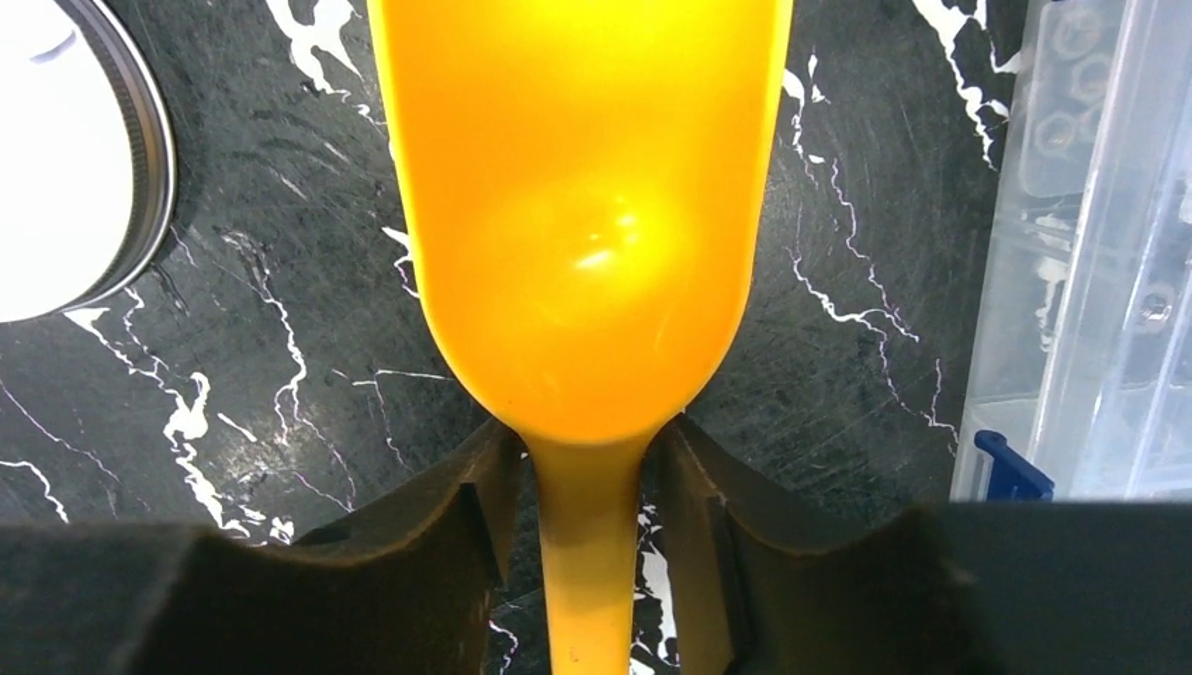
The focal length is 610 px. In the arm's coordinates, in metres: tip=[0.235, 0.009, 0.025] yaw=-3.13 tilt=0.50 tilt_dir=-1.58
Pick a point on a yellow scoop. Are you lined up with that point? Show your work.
Yellow scoop: pixel (581, 108)
Where the gripper would land: (589, 421)
Error right in the image ≈ -0.002 m
Error up in the image ≈ 0.072 m
Image right, in the arm's axes = (cos(yaw), sin(yaw)) = (cos(-3.13), sin(-3.13)) = (-1.000, -0.012)
Image up, in the arm's axes = (-sin(yaw), cos(yaw)) = (0.012, -1.000)
Move = error right × image right + error up × image up = -0.002 × (-1.000, -0.012) + 0.072 × (0.012, -1.000) = (0.003, -0.072) m
Goal = tip + move = (0.235, 0.009) + (0.003, -0.072) = (0.238, -0.063) m
Distance to move = √(0.003² + (-0.072)²) = 0.072 m
Lined up (within 0.02 m)? 0.072 ≥ 0.02, so no
